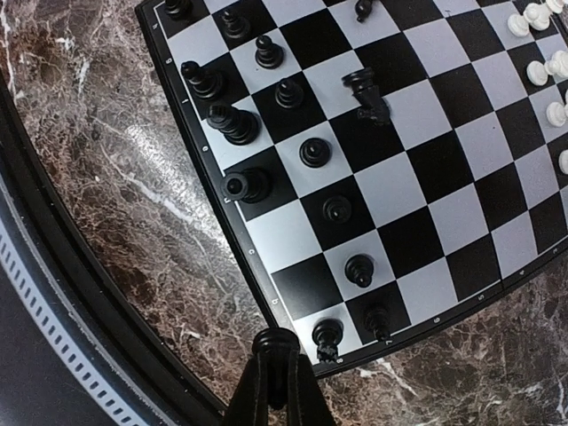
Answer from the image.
<question>what is distance of the surface at <155, 351> to the camera
Roughly is fine.</question>
<answer>Approx. 205 millimeters.</answer>
<question>Estimate how far from the lens the surface at <507, 158> is. Roughly is fine.</question>
<answer>Approx. 140 millimeters.</answer>
<question>Please compute the straight-line distance between the surface at <238, 71> and the surface at <241, 256>. Roughly is fine.</question>
<answer>Approx. 105 millimeters.</answer>
<question>How far back from the lens is the surface at <238, 71>? Roughly is fine.</question>
<answer>Approx. 159 millimeters.</answer>
<question>Kindly provide the distance between the surface at <155, 351> and the surface at <275, 309>. Roughly is fine.</question>
<answer>Approx. 111 millimeters.</answer>
